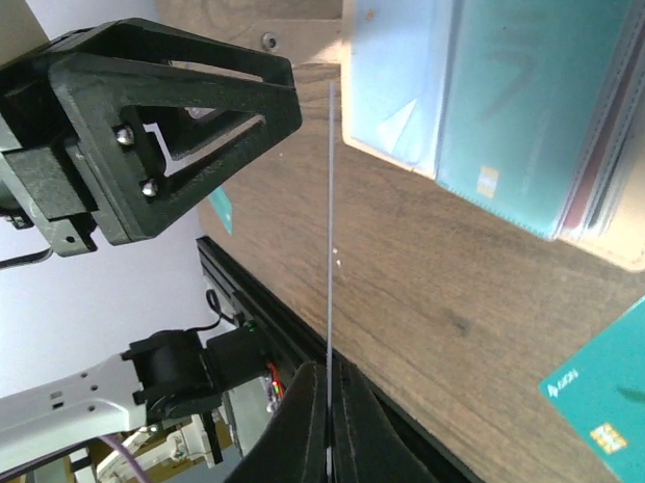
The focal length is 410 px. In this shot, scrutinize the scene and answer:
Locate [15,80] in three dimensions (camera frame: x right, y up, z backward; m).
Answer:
(-0.101, 0.053, -0.132)

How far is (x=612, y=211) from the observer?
4.62 inches

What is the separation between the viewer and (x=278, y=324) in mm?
421

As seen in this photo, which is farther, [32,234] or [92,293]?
[92,293]

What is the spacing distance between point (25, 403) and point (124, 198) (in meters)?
0.320

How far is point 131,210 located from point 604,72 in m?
0.155

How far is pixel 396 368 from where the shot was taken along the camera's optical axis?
0.258m

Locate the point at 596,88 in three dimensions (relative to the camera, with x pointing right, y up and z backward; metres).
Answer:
(0.074, 0.041, -0.109)

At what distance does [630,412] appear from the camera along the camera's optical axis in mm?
136

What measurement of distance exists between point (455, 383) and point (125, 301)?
634 mm

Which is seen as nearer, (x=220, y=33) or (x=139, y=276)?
(x=220, y=33)

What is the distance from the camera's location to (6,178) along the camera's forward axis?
5.27 inches

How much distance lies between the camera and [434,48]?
0.519 ft

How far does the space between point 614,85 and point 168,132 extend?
7.25 inches

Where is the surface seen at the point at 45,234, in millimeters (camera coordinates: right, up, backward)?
(-101, 3, -146)

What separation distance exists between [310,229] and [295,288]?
81 mm

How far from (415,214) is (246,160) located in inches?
3.54

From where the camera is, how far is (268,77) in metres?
0.193

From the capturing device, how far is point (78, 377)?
37.8cm

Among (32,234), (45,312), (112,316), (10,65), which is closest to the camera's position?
(10,65)

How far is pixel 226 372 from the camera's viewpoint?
0.439 meters

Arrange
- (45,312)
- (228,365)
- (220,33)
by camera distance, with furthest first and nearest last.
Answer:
(45,312), (228,365), (220,33)

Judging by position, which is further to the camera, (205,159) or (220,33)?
(220,33)
